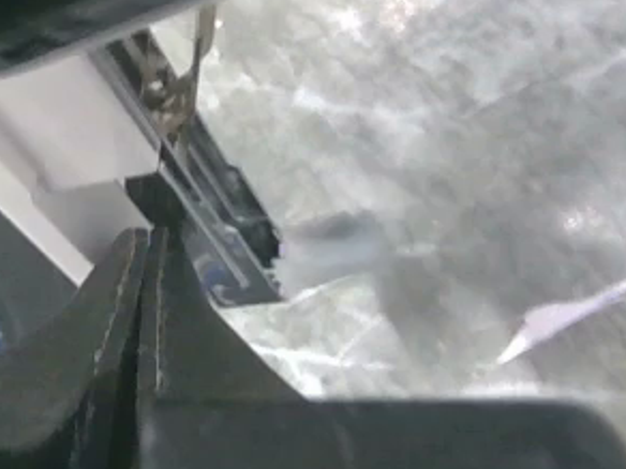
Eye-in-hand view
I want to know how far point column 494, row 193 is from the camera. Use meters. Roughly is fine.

0.21 m

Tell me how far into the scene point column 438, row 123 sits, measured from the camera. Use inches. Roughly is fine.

8 in

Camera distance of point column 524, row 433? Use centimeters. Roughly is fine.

4 cm

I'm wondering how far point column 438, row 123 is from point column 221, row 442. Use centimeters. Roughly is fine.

19 cm

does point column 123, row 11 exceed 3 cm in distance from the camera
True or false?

true

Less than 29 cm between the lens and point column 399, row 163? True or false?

true

